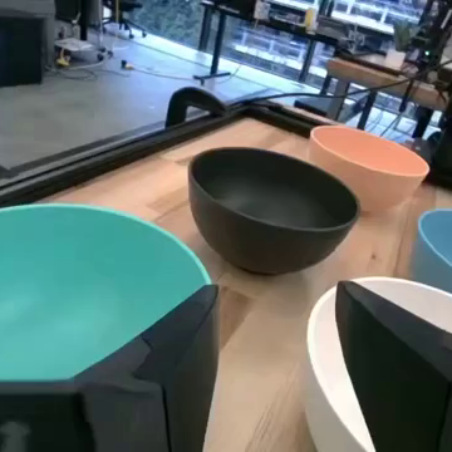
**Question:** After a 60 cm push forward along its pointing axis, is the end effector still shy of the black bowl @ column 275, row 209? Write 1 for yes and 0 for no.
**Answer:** 0

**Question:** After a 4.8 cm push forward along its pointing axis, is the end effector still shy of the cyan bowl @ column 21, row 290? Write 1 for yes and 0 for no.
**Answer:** 1

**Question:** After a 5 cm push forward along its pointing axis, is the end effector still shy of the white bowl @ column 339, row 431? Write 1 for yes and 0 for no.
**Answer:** 0

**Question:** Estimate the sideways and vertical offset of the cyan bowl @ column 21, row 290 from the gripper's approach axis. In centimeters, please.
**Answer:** Left 13.7 cm; down 5.8 cm

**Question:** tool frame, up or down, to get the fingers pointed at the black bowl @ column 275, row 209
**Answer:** Down

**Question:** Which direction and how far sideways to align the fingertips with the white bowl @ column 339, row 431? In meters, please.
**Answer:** Right 0.032 m

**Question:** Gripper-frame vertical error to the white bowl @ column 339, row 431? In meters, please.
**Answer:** Down 0.083 m

